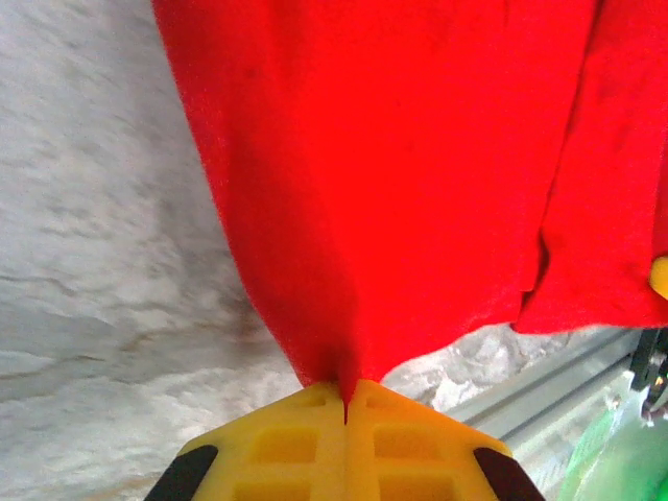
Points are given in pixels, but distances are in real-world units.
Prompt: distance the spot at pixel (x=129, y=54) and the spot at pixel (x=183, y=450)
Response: Around 0.070 meters, point to point.

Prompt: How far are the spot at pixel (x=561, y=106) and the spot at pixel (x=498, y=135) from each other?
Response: About 0.036 meters apart.

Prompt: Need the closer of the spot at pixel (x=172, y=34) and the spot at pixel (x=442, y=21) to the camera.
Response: Should be the spot at pixel (x=172, y=34).

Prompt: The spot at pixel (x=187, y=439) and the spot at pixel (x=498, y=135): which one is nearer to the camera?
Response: That's the spot at pixel (x=187, y=439).

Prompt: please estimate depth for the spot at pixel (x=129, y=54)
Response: About 0.075 meters.

